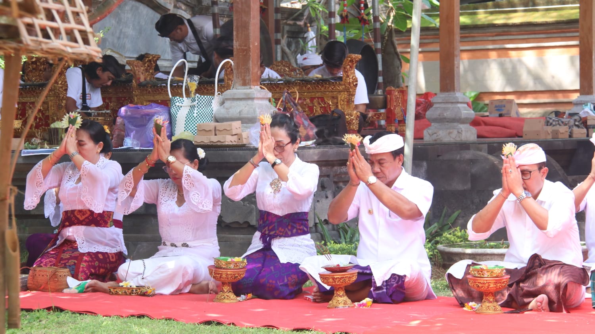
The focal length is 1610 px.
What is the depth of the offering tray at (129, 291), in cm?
1054.4
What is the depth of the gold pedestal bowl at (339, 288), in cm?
939.1
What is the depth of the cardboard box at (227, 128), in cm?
1310.0
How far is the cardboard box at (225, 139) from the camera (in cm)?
1306.1
